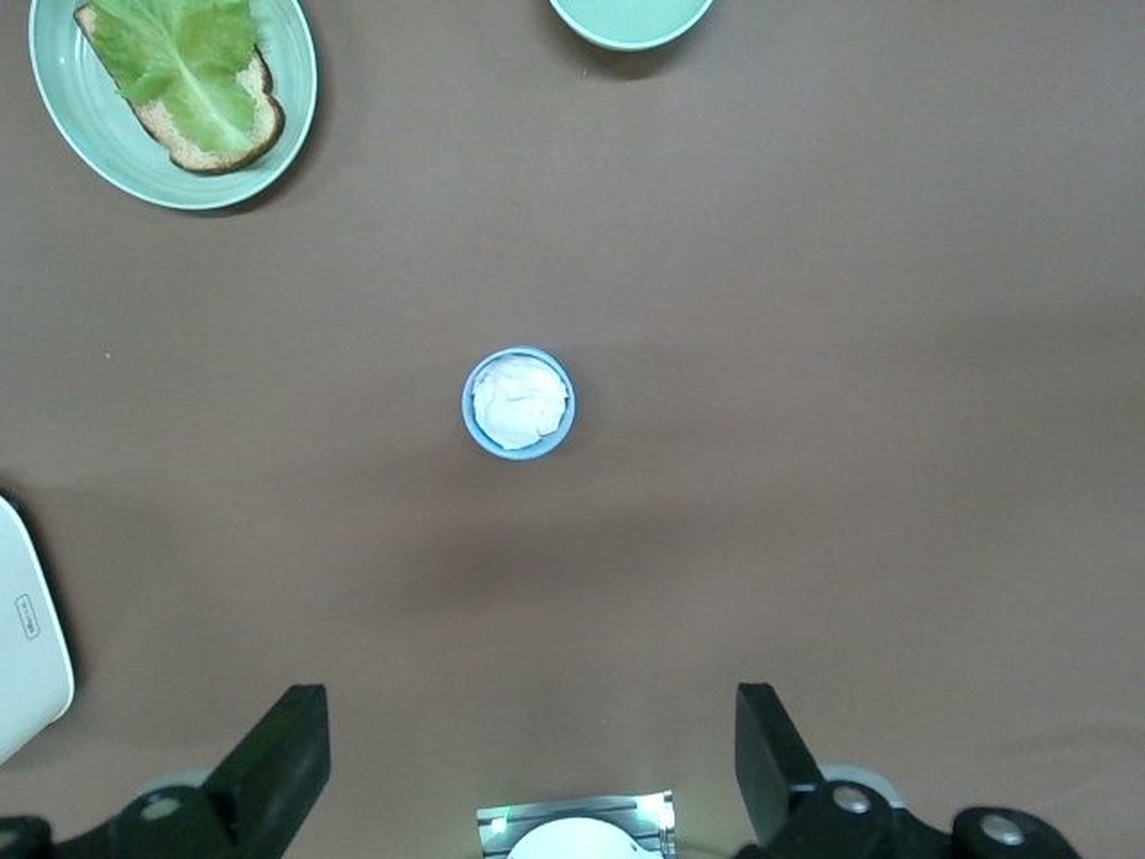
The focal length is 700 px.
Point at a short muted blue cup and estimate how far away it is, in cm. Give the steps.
Position in the image: (559, 433)
Opposite edges: (462, 402), (575, 402)
Apparent span = 575 - 462 = 113 px
Actual span ≈ 8.3 cm
Depth = focal length · actual span / apparent span = 700 · 8.3 / 113 = 51.4 cm
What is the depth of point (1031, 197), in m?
0.567
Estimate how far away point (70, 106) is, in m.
0.507
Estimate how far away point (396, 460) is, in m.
0.598
